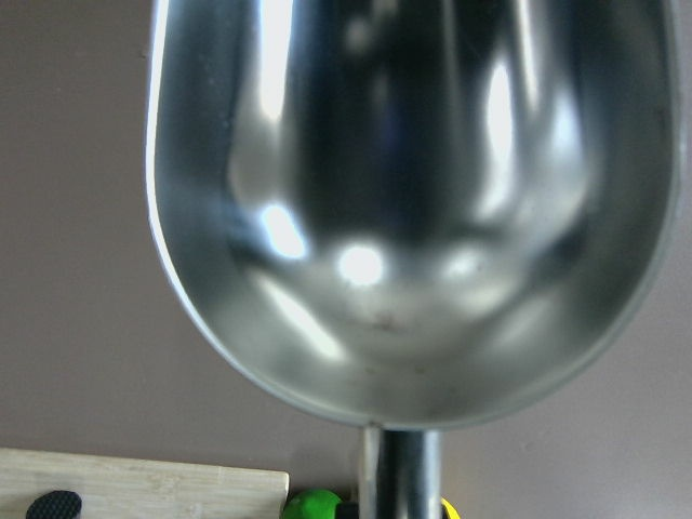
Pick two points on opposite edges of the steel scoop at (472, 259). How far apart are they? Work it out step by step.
Physical span: about 13.5 cm
Edge pixels: (162, 259), (655, 259)
Apparent span = 655 - 162 = 493 px
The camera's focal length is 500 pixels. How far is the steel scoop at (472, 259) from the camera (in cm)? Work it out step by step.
Depth = focal length * physical span / apparent span = 500 * 13.5 / 493 = 13.7 cm
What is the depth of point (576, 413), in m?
0.377
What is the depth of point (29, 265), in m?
0.302
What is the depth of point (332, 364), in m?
0.123
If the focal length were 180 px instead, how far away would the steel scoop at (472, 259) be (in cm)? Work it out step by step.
Depth = focal length * physical span / apparent span = 180 * 13.5 / 493 = 4.9 cm
